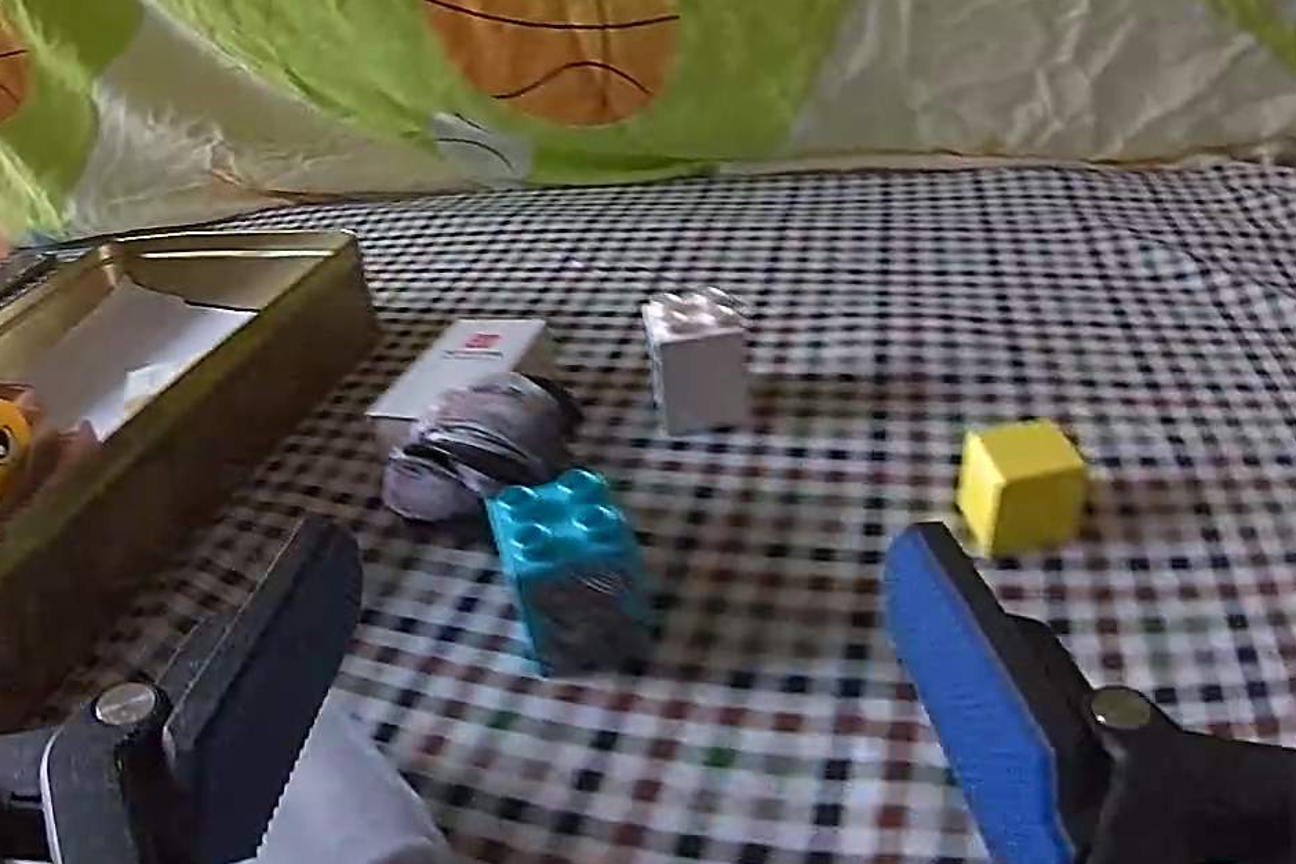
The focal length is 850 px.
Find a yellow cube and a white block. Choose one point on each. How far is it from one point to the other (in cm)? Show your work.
Yellow cube: pixel (1020, 485), depth ≈ 20.6 cm
White block: pixel (696, 375), depth ≈ 28.7 cm
Offset across the image ≈ 8.5 cm
Depth offset = 28.7 − 20.6 = 8.1 cm
Distance = √(offset across the image² + depth offset²) = √(8.5² + 8.1²) = 11.7 cm
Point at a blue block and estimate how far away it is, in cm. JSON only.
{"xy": [570, 572], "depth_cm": 19.1}
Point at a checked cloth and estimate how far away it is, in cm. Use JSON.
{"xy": [1231, 600], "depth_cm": 17.8}
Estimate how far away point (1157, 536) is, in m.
0.208
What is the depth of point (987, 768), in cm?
7.6
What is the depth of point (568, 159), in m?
0.537
